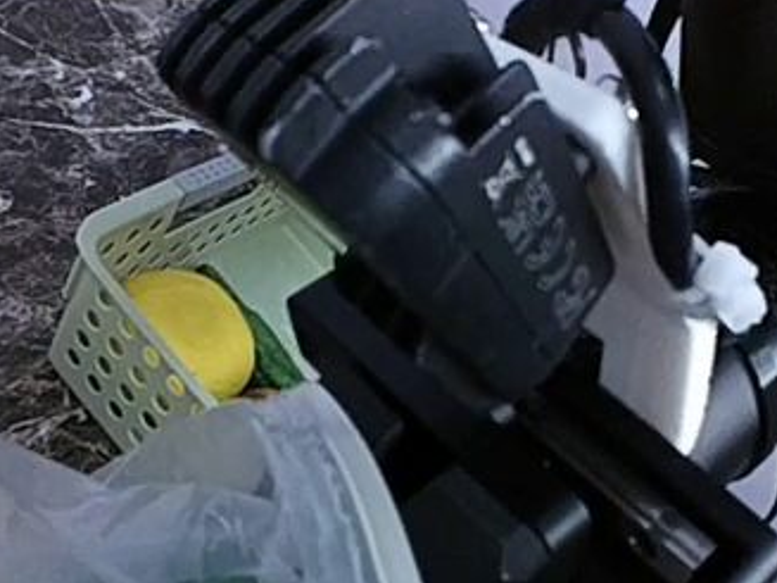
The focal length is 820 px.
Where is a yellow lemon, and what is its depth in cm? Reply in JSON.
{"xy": [203, 324], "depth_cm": 33.6}
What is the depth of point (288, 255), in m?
0.469
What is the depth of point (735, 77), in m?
0.136
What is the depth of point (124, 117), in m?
0.440
